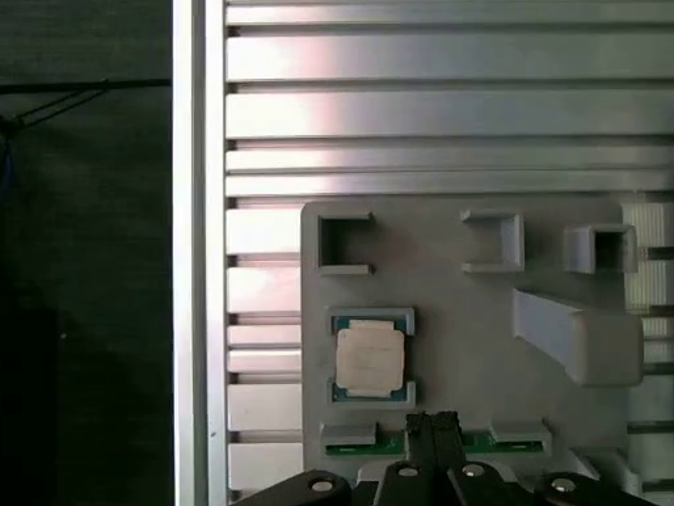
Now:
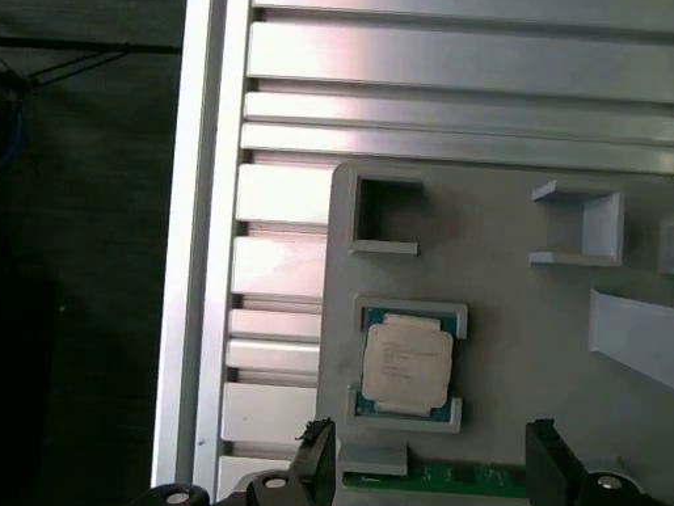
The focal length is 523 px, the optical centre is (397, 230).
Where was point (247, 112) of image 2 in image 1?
[228, 167]
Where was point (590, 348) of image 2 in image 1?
[514, 334]
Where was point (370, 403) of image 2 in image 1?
[343, 390]
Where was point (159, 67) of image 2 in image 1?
[139, 100]
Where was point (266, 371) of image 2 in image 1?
[261, 373]
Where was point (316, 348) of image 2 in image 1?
[299, 351]
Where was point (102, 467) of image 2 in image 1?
[114, 483]
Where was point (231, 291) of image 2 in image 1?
[227, 312]
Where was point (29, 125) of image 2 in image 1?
[18, 163]
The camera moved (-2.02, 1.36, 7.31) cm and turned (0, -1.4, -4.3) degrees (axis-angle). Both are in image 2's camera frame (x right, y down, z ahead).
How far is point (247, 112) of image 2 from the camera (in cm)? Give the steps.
In image 1: (228, 167)
Lens distortion: small
With the camera's turn undone = (228, 167) rotated by (0, 1.4, 4.3) degrees = (247, 156)
Disparity in y = 156 − 112 = 44 px
Pixels from centre = 156 − 230 = -74 px
Depth = (focal length × move down − pixels from centre × move ahead) / disparity = (523 × 1.36 − (-74) × 7.31) / 44 = (711.28 − (-540.94)) / 44 = 1252.22 / 44 = 28.5 cm
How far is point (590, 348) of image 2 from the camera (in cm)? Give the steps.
In image 1: (514, 334)
Lens distortion: small
With the camera's turn undone = (514, 334) rotated by (0, 1.4, 4.3) degrees = (519, 344)
Disparity in x = 519 − 590 = -71 px
Pixels from centre = 519 − 397 = 122 px
Depth = (focal length × move right − pixels from centre × move ahead) / disparity = (523 × (-2.02) − 122 × 7.31) / (-71) = (-1056.46 − 891.82) / (-71) = -1948.28 / (-71) = 27.4 cm
